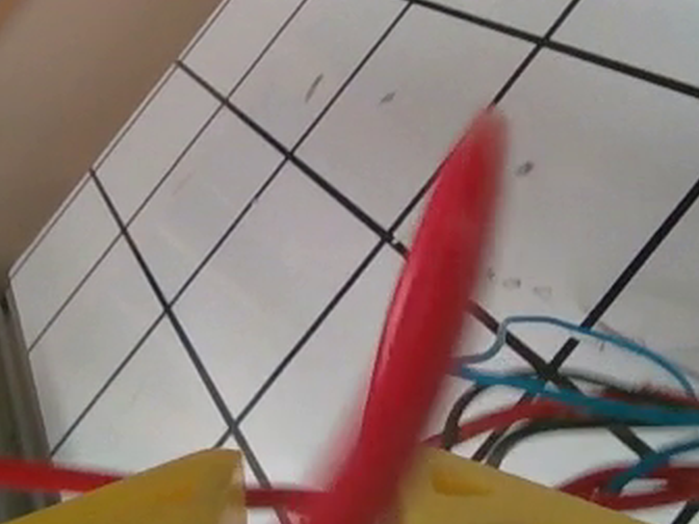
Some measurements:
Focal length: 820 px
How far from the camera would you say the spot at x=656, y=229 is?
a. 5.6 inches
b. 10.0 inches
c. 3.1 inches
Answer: b.
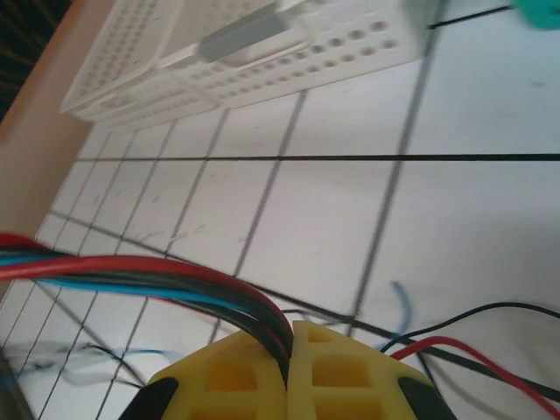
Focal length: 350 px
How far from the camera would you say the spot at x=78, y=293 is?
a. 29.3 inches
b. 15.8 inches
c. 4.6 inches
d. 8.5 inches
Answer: b.
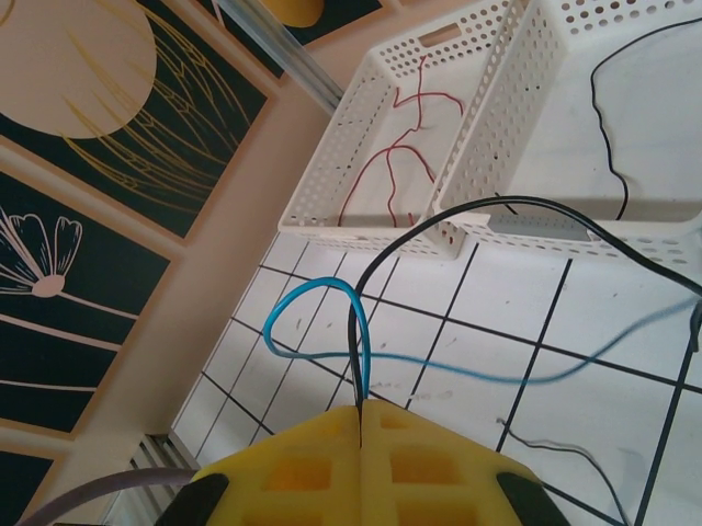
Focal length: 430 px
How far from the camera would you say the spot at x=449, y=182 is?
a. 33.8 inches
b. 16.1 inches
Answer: b.
